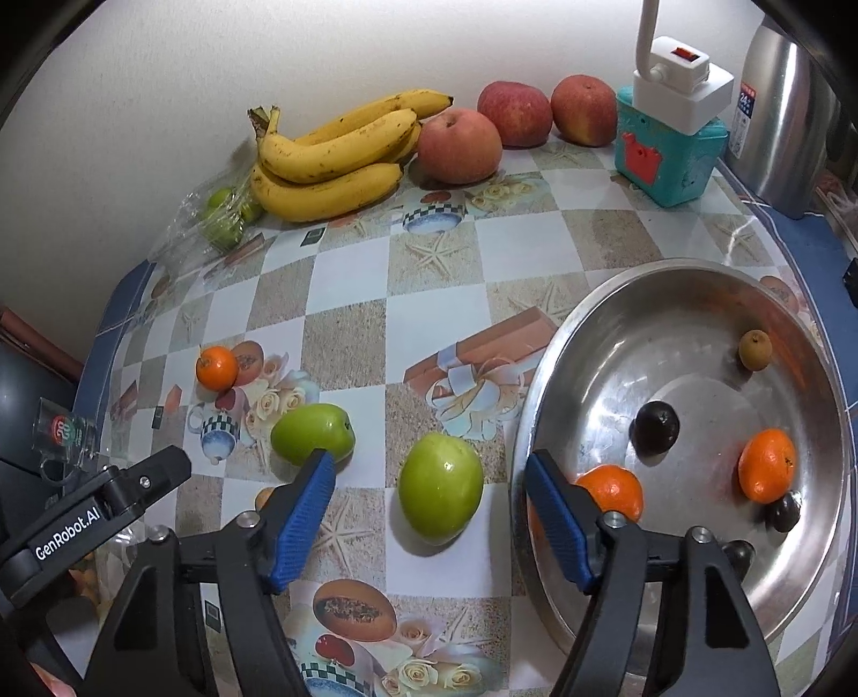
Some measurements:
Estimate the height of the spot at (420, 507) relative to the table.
about 1.2 inches
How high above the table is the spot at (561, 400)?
about 0.8 inches
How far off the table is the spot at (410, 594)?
about 0.0 inches
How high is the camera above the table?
about 6.9 inches
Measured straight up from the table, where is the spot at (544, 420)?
about 1.0 inches
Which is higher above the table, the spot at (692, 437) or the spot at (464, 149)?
the spot at (464, 149)
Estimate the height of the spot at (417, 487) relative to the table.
about 1.3 inches
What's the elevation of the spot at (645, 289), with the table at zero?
about 1.0 inches
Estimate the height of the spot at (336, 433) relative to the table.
about 1.0 inches
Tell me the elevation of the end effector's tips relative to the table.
about 1.8 inches
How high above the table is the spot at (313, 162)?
about 2.2 inches
